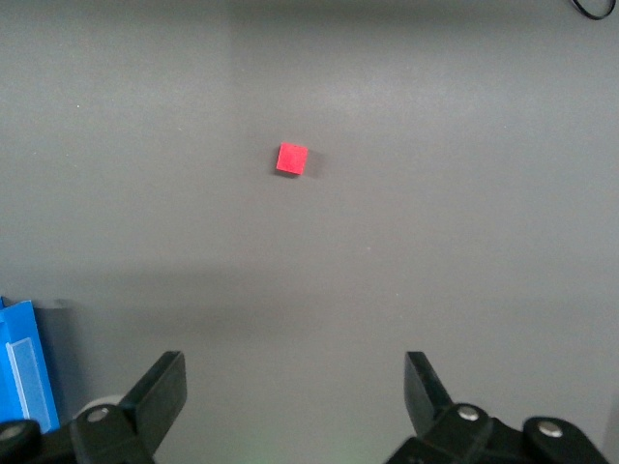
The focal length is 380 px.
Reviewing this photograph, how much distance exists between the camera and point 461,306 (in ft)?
1.906

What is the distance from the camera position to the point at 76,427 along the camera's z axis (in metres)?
0.101

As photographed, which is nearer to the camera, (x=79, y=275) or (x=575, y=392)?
(x=79, y=275)

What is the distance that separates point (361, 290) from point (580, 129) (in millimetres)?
394

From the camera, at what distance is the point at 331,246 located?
0.557 meters

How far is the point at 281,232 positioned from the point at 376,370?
0.885 feet

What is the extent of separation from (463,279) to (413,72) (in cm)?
31.4

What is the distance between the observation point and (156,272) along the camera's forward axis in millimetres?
556

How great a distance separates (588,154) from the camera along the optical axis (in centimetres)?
54.1

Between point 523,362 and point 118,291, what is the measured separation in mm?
648

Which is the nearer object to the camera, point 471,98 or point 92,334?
point 471,98

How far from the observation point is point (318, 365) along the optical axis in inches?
23.33

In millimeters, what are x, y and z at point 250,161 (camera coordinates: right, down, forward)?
(-88, -101, 531)

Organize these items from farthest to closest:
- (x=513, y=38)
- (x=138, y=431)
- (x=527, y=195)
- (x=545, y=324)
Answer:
(x=545, y=324), (x=527, y=195), (x=513, y=38), (x=138, y=431)

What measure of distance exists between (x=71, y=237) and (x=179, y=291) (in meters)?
0.174

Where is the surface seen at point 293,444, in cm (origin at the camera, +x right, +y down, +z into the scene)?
(-3.1, 35.0, 61.8)

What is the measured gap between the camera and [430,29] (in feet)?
1.653

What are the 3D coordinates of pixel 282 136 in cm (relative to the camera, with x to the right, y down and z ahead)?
(-4.1, -13.6, 52.5)

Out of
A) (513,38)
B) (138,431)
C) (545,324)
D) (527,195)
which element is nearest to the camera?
(138,431)

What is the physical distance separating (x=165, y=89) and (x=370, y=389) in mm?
546

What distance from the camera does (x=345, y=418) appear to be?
611 millimetres

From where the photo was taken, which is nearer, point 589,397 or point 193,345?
point 193,345

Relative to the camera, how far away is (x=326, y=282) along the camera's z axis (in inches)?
22.34
